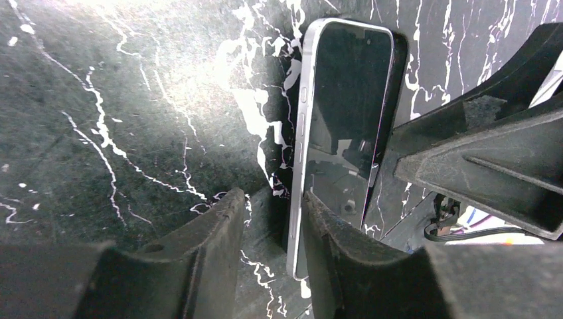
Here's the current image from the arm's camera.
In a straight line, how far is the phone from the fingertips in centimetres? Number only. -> 8.4
